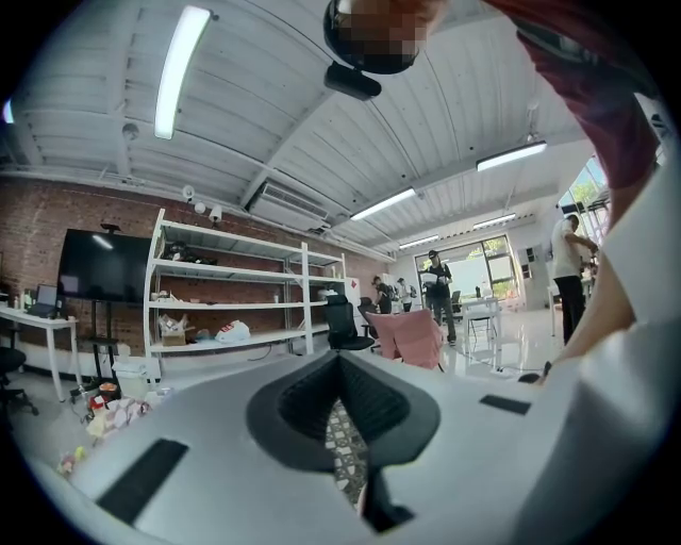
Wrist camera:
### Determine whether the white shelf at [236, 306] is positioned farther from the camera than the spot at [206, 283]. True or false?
False.

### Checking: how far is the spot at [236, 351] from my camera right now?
192 cm.

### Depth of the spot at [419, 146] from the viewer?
181 cm.

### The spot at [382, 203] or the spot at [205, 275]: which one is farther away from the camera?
The spot at [382, 203].

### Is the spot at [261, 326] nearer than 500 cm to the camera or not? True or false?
True.

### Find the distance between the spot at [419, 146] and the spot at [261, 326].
365 cm.

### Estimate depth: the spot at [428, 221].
425 cm.

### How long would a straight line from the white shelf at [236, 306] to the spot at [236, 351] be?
88 cm.

